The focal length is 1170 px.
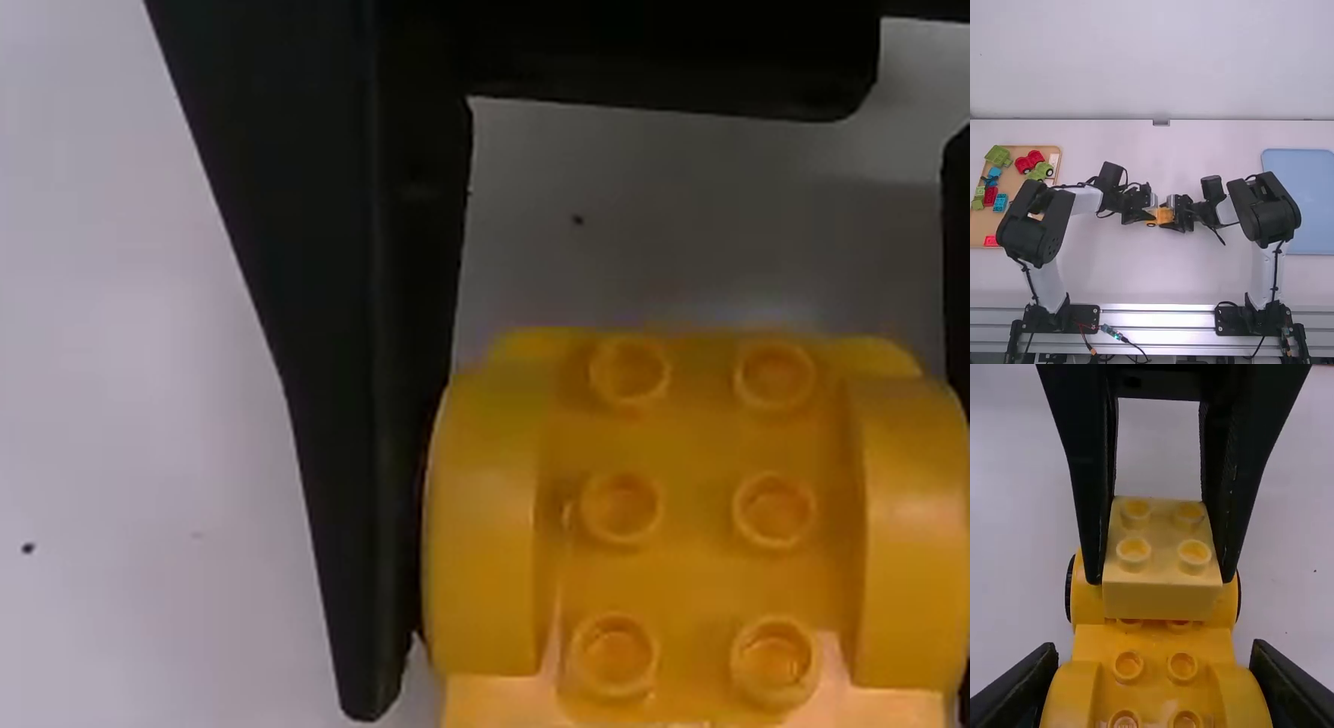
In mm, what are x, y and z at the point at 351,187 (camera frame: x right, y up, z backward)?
(-11, 15, -101)

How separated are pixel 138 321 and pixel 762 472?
3.83 inches

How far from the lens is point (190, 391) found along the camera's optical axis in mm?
167

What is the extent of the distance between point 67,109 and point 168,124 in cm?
1.7

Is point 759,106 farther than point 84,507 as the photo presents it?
No

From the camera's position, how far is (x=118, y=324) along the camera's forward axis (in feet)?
0.571

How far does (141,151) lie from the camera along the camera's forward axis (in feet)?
0.623

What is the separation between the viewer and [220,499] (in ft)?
0.519

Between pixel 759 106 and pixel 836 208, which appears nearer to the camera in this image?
pixel 759 106

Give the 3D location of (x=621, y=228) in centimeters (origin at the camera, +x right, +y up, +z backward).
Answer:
(2.0, 2.0, -17.1)

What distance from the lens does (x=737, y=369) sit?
12.0 centimetres

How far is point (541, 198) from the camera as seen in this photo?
17.5 centimetres

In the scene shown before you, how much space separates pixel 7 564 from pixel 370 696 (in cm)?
6.1

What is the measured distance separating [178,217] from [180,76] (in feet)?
0.282

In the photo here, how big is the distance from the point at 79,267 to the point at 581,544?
9.8cm

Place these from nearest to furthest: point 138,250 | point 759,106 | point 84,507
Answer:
point 759,106 → point 84,507 → point 138,250

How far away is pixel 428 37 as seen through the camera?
11.6 centimetres

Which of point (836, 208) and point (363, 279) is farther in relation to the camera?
point (836, 208)

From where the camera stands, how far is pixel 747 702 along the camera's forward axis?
105 mm

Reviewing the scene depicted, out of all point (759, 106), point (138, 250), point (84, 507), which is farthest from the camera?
point (138, 250)

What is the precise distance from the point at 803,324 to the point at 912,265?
1.9cm

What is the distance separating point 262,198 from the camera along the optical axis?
102mm

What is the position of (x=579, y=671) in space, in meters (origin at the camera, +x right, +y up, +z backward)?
(0.009, -0.029, -0.107)
